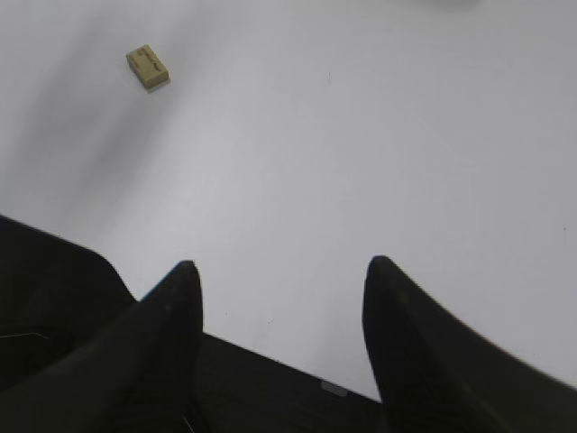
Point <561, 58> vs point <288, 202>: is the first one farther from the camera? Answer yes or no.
yes
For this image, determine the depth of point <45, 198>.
327 mm
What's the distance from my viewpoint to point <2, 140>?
339 mm
